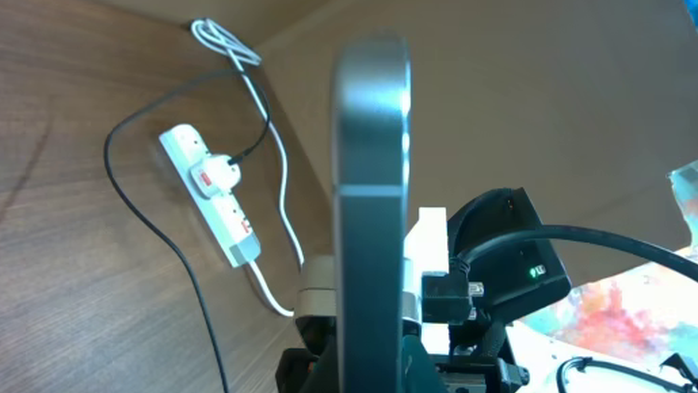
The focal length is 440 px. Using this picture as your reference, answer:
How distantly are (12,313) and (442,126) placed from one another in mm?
753

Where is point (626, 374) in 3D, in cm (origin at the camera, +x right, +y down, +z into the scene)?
(21.1, 13.5, 31.7)

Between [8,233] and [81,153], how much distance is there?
12.4 cm

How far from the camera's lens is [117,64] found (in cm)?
57.8

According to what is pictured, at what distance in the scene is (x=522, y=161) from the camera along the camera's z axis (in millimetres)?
864

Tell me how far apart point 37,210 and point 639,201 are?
939mm

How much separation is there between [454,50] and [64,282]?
0.76 metres

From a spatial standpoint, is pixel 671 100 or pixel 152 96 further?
pixel 671 100

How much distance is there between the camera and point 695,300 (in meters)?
2.09

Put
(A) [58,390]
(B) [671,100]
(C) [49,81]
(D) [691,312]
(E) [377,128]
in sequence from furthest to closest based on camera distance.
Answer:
(D) [691,312], (B) [671,100], (C) [49,81], (A) [58,390], (E) [377,128]

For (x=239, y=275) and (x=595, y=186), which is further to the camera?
(x=595, y=186)

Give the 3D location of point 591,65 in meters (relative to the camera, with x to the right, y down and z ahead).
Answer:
(0.457, -0.246, 0.801)

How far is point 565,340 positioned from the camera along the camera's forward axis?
2.30 metres

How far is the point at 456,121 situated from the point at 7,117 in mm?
717

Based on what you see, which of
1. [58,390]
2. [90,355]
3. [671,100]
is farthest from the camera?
[671,100]

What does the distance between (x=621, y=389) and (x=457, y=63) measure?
0.71 meters

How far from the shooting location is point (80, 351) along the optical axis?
0.38 metres

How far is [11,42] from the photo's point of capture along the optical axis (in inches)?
17.94

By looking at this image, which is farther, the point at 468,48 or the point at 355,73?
the point at 468,48

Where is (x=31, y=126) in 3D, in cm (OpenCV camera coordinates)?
(-30.1, -6.6, 43.4)

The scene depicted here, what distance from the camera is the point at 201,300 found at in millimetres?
524

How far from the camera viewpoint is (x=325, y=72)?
3.199ft

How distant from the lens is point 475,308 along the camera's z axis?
24.6 centimetres
